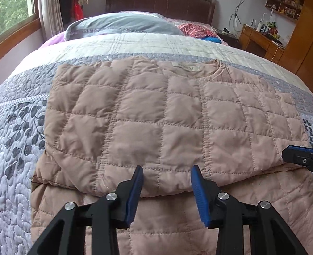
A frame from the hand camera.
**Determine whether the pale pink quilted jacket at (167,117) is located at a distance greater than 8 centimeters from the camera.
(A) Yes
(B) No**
(A) Yes

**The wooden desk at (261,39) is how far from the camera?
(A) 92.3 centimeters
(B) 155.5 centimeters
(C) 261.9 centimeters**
(B) 155.5 centimeters

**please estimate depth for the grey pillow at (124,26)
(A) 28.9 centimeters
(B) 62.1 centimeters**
(B) 62.1 centimeters

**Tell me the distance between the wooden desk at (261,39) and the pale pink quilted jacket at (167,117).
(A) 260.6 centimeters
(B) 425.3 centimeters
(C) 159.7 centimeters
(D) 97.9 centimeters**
(A) 260.6 centimeters

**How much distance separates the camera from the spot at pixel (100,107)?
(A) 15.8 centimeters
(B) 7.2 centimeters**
(A) 15.8 centimeters

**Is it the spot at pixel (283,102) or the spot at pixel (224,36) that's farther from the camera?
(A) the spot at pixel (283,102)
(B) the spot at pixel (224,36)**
(B) the spot at pixel (224,36)

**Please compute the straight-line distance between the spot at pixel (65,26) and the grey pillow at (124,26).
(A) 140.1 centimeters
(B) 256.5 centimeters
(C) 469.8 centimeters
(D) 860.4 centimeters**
(A) 140.1 centimeters

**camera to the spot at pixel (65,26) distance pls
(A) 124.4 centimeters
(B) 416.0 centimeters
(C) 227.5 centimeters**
(A) 124.4 centimeters

